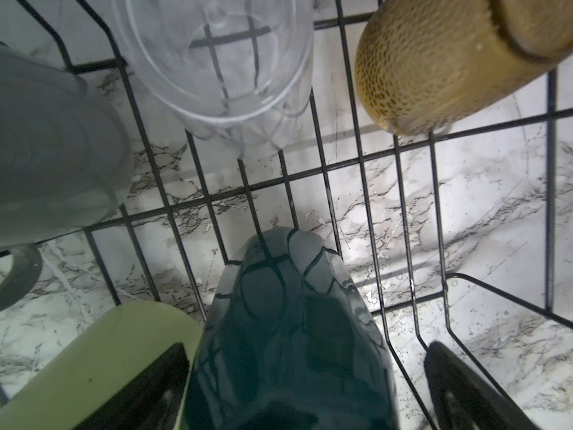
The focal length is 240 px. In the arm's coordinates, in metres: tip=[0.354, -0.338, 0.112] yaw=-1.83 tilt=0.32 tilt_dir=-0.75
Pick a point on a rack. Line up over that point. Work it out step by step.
Rack: pixel (304, 173)
Spot straight below the gripper: (282, 265)
Offset right in the image ≈ 0.016 m
Offset up in the image ≈ 0.065 m
Image right, in the arm's axes = (cos(yaw), sin(yaw)) = (cos(-1.83), sin(-1.83)) = (-0.256, -0.967)
Image up, in the arm's axes = (-sin(yaw), cos(yaw)) = (0.967, -0.256)
Move = offset right × image right + offset up × image up = 0.016 × (-0.256, -0.967) + 0.065 × (0.967, -0.256) = (0.059, -0.032) m
Target = tip + move = (0.354, -0.338) + (0.059, -0.032) = (0.413, -0.370) m
Distance to move = √(0.059² + (-0.032)²) = 0.067 m
Lined up already (within 0.02 m)? 0.067 ≥ 0.02, so no
